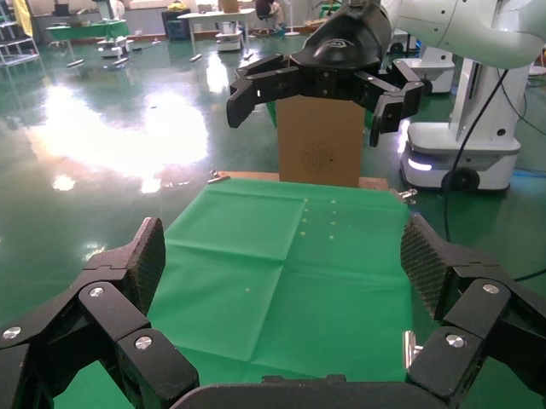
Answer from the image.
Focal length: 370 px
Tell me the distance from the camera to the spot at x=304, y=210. 103.7 centimetres
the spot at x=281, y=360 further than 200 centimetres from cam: no
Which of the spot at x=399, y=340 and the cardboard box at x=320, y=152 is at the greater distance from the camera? the cardboard box at x=320, y=152
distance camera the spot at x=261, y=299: 75.5 centimetres
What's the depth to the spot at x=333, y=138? 182.1 centimetres
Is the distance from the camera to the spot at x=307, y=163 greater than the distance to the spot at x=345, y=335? yes
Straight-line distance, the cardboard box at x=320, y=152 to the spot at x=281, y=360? 136.0 centimetres
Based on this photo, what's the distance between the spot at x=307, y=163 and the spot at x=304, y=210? 90.7 centimetres
